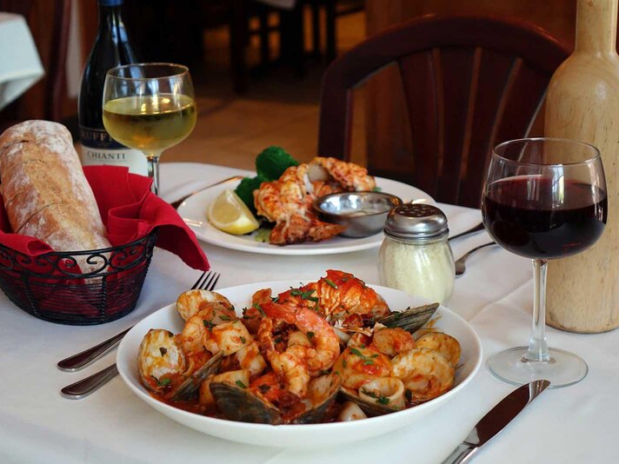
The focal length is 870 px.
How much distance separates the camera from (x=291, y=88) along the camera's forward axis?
5.92 meters

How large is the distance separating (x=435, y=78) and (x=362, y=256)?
2.12 feet

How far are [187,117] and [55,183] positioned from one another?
29cm

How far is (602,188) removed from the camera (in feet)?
2.72

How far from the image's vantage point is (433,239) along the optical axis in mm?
992

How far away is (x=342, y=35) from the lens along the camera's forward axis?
23.9 feet

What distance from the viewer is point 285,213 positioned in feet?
3.99

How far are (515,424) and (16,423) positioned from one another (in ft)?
1.49

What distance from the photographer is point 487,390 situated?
84 centimetres

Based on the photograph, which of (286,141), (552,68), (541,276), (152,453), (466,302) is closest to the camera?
(152,453)

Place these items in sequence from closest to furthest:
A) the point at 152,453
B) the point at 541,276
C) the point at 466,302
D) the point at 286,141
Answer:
the point at 152,453 → the point at 541,276 → the point at 466,302 → the point at 286,141

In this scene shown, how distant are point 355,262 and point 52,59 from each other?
5.59 feet

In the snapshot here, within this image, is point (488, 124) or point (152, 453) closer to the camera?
point (152, 453)

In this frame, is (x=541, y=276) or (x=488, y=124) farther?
(x=488, y=124)

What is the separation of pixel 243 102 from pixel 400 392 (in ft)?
16.6

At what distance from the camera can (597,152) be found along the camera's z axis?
2.72 ft

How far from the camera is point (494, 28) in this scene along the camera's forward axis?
1.61 metres

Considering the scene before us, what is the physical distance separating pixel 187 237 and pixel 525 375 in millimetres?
436

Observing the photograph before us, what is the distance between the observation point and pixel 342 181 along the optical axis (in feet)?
4.25

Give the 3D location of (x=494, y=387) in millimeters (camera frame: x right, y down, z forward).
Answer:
(179, 151, 843)

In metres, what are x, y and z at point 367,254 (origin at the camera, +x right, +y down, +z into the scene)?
(0.08, 0.03, 1.20)

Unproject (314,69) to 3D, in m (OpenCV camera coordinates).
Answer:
(0.04, -1.20, 6.41)
